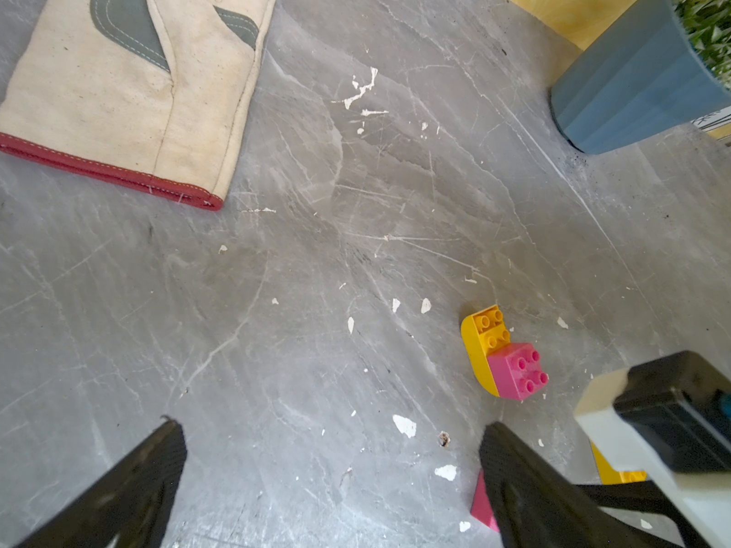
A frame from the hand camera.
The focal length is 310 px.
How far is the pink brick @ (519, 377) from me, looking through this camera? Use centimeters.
23.1 cm
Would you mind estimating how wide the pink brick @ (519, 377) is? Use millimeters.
36 mm
